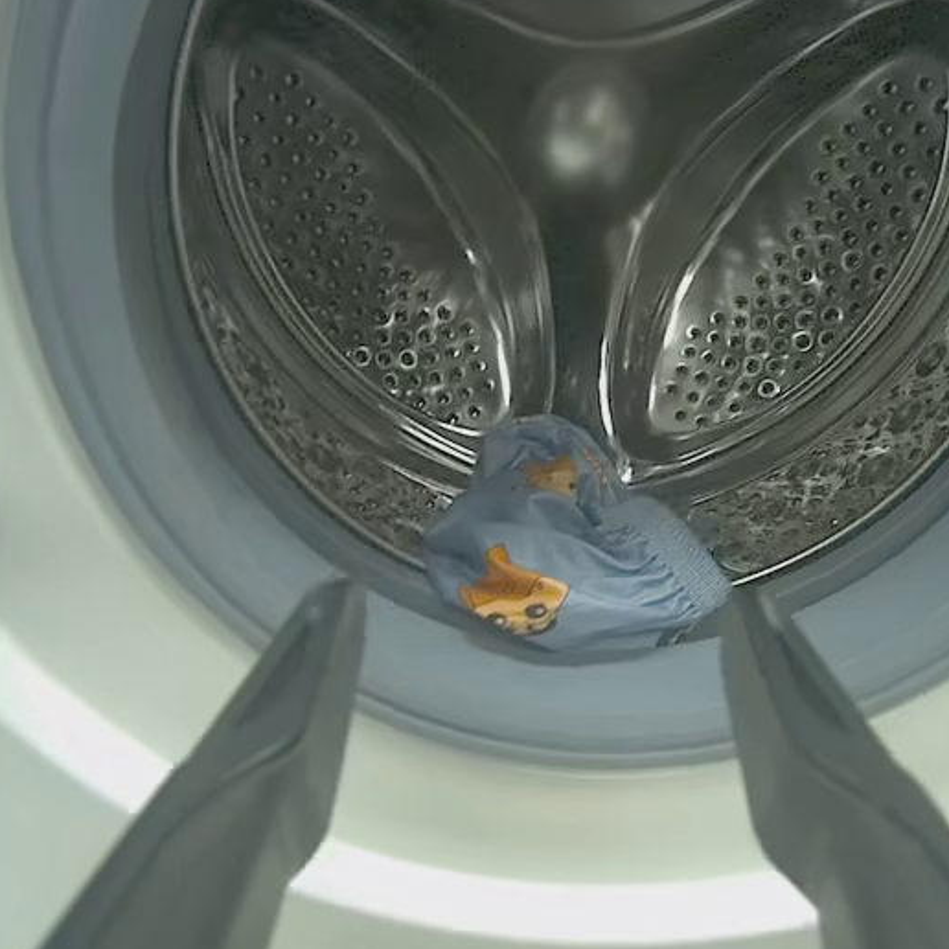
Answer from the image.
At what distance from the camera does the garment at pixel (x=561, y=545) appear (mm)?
370 millimeters

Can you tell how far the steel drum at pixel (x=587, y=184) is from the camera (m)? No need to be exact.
0.58 meters

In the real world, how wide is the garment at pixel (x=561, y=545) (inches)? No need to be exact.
4 inches

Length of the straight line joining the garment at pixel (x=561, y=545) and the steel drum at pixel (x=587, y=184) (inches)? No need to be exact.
12 inches

